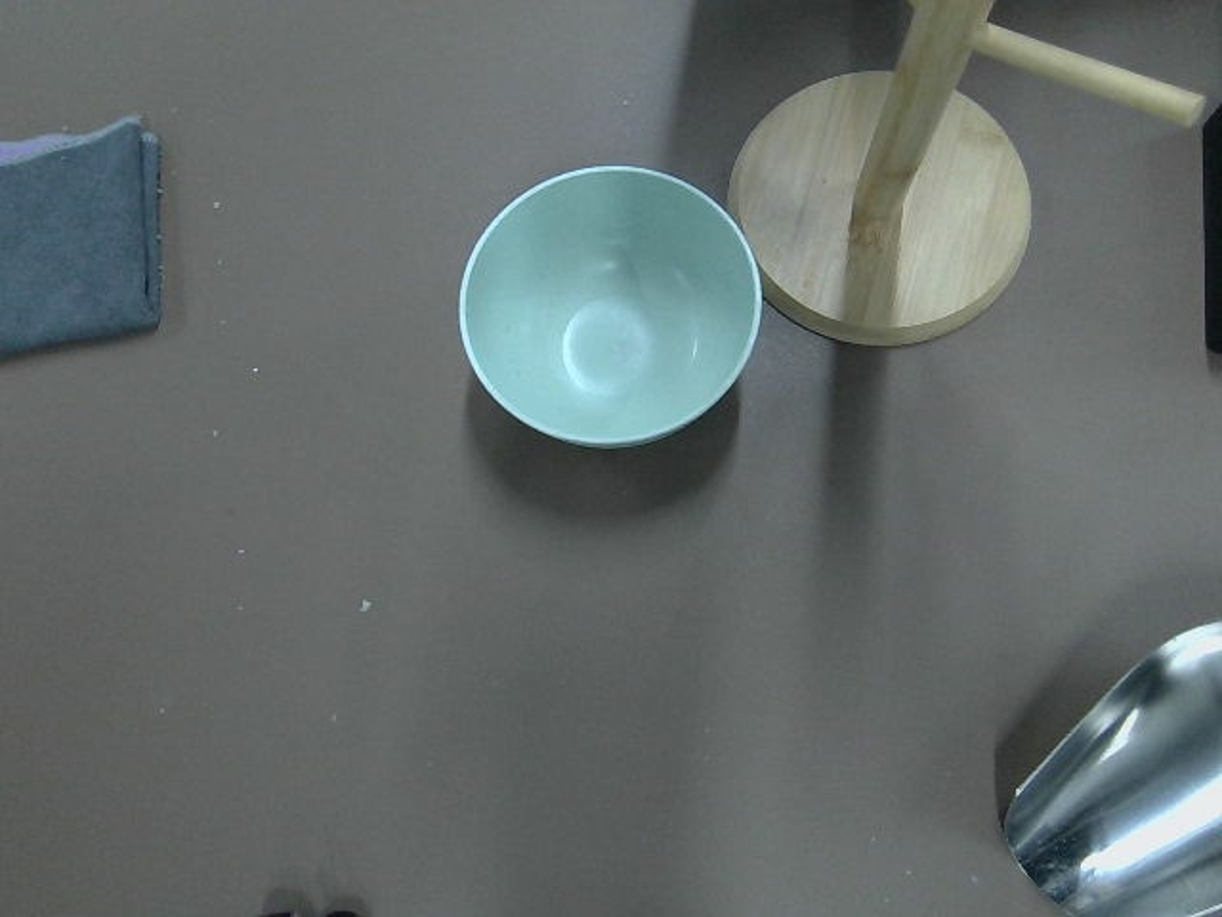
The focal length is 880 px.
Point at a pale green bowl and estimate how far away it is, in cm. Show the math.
Position in the image: (608, 300)
Endpoints: (506, 409), (713, 202)
Size in pixels = sqrt((713 - 506)^2 + (409 - 202)^2) = 293 px
Physical size ≈ 13.1 cm
Distance = focal length * physical size / size in pixels = 880 * 13.1 / 293 = 39.3 cm
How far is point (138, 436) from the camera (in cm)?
44.7
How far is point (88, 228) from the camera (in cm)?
47.1
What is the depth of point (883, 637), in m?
0.398
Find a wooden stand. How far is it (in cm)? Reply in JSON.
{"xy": [881, 195], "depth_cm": 41.7}
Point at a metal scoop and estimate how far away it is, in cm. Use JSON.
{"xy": [1114, 826], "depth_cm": 35.6}
